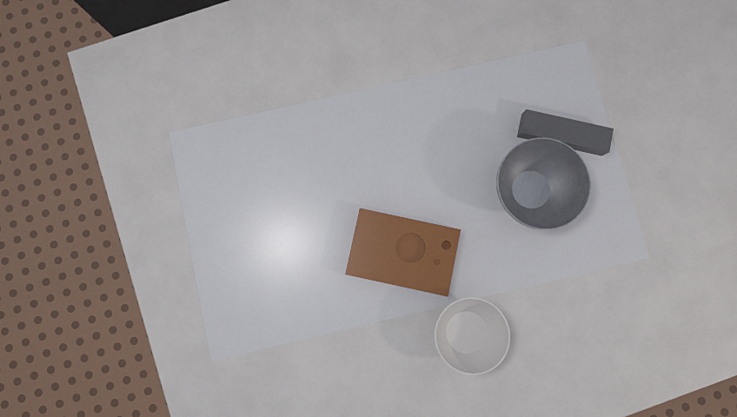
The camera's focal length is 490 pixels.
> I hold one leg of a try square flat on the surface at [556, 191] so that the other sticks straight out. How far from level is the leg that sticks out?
49°
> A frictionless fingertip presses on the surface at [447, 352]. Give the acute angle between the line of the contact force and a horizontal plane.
28°
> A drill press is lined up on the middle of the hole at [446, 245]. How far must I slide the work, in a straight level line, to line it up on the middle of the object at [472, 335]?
10.4 centimeters
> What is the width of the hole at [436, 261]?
0.7 centimeters
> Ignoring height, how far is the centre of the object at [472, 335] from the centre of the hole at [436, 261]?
8.9 centimeters
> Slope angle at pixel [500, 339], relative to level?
63°
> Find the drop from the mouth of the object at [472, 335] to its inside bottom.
3.1 centimeters
